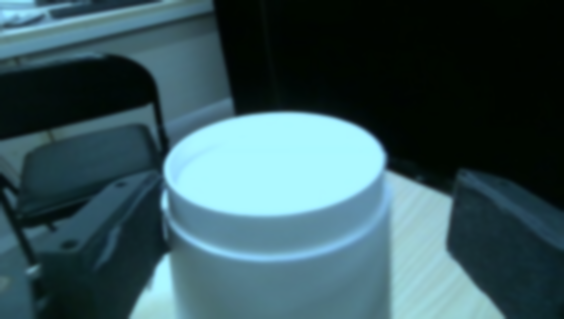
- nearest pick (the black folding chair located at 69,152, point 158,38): the black folding chair located at 69,152
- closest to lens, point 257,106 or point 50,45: point 50,45
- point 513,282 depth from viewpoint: 7 cm
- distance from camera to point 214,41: 168 cm
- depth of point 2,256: 128 cm
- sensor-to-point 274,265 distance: 10 cm
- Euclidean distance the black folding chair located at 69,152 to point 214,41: 84 cm
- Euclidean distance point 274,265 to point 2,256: 159 cm
